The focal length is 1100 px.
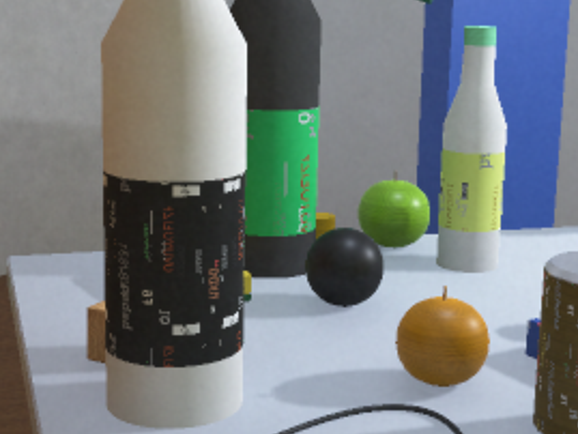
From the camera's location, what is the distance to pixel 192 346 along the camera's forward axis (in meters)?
0.68

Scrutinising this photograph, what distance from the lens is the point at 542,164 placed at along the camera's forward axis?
7.217ft

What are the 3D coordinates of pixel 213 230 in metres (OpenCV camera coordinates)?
(-0.045, 0.008, 0.667)

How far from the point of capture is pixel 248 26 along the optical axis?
3.178ft

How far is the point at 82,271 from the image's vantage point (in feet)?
3.36

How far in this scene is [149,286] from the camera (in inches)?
26.24

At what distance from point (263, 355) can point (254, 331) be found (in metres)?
0.05

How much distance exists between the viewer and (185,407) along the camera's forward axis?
68.4 centimetres

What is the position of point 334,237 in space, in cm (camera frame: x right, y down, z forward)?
(3.7, 1.7, 91.3)

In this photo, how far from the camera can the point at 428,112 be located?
7.223 feet

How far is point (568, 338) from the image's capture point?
0.65 meters

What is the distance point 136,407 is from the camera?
0.69 m

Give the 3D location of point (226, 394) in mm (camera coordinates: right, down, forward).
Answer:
(-39, 112, 699)
